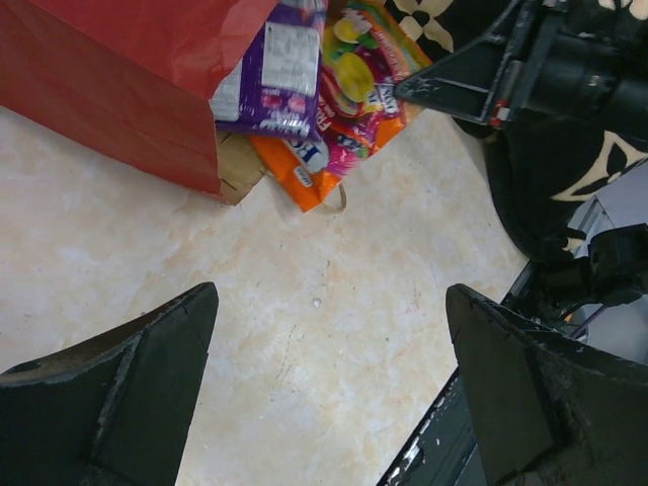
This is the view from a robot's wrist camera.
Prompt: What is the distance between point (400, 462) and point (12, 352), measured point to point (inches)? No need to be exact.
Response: Close to 13 in.

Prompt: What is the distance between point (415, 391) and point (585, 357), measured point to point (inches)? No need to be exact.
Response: Close to 14 in.

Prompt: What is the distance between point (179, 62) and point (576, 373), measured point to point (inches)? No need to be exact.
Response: Close to 7 in.

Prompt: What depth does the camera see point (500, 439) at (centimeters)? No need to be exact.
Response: Looks like 10 cm.

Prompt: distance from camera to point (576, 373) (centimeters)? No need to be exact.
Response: Approximately 7 cm.

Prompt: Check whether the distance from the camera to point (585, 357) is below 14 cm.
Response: Yes.

